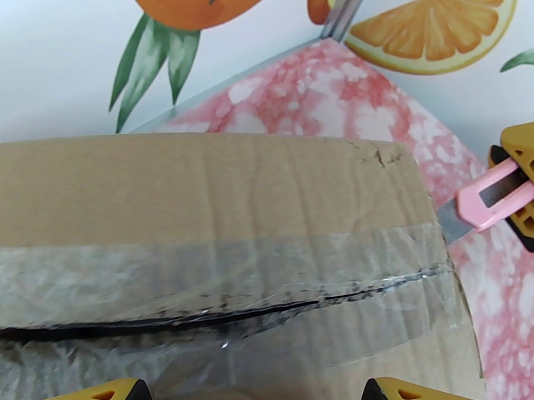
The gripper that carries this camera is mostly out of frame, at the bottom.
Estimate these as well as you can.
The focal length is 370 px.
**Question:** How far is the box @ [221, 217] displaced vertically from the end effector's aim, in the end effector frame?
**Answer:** Up by 2.4 centimeters.

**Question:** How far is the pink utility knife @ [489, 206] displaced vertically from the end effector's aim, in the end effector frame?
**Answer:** Up by 1.6 centimeters.

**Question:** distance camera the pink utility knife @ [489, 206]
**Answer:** 15.5 centimeters.

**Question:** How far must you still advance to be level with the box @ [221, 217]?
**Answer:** 5.2 centimeters.

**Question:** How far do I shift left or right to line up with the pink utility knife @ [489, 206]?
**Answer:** Right by 12.5 centimeters.

